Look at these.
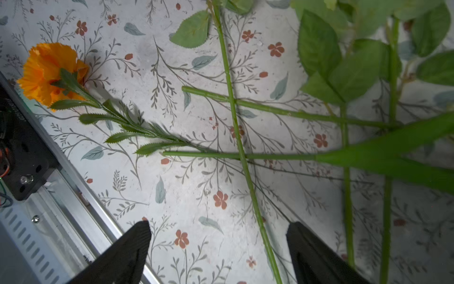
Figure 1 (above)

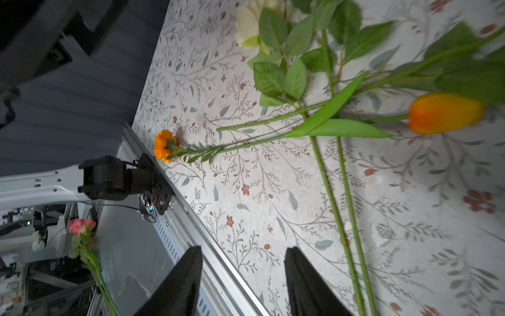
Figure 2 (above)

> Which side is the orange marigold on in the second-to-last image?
Left.
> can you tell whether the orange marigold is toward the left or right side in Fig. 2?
Left.
